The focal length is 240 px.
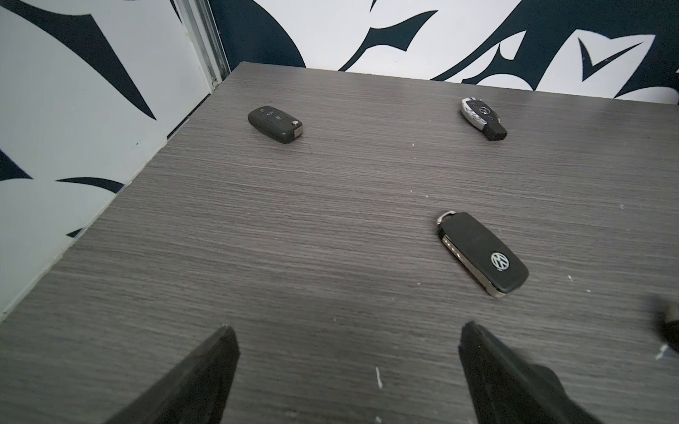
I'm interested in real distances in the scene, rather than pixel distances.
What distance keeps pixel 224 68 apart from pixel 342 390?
1.553 ft

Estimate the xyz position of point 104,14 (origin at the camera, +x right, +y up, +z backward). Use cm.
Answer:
(-25.1, 19.8, -25.6)

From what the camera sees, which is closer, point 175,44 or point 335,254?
point 335,254

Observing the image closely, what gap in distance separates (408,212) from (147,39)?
1.252 feet

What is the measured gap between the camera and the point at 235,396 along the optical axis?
0.14 metres

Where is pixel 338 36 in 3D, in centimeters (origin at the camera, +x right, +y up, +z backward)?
(-0.2, 26.0, -37.1)

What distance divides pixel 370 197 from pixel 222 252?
135mm

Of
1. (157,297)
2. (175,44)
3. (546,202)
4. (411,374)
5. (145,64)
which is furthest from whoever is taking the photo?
(175,44)

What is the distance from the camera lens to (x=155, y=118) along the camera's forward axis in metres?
0.33

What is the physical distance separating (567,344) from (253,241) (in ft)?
0.76

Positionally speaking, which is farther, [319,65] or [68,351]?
[319,65]

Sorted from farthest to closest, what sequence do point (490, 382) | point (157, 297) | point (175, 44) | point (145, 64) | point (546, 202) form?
point (175, 44) > point (145, 64) > point (546, 202) > point (157, 297) > point (490, 382)

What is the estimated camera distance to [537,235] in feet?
0.68

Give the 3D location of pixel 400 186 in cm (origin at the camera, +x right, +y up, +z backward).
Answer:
(6.2, 2.5, -24.0)

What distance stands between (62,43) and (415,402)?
15.97 inches

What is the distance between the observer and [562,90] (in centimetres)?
37.9

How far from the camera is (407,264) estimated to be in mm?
188

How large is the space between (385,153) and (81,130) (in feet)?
1.06

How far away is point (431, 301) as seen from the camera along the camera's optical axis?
0.17m

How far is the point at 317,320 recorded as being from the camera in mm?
163

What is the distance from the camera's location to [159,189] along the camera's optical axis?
9.40 inches

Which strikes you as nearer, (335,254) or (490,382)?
(490,382)

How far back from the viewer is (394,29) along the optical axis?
1.167ft
